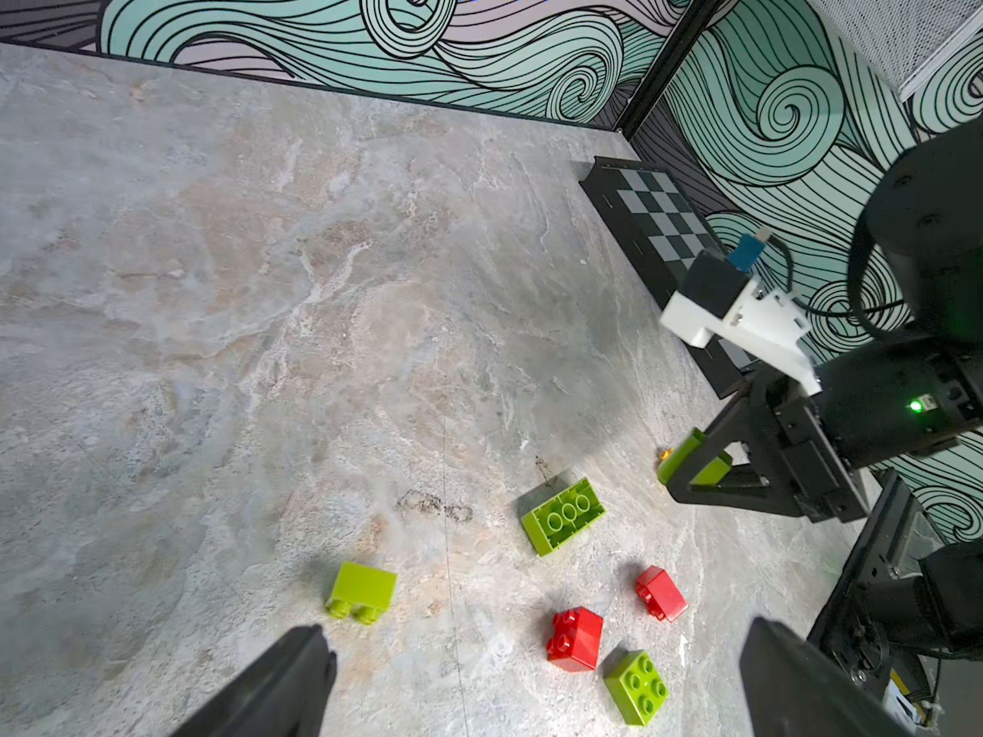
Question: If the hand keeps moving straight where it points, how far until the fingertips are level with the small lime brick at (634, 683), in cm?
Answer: 13

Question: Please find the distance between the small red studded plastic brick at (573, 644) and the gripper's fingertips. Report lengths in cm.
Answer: 22

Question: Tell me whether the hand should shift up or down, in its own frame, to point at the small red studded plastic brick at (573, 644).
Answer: down

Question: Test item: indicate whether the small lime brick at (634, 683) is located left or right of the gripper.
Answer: right

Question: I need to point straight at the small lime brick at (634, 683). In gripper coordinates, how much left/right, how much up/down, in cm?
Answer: 7 to the right, then 22 down

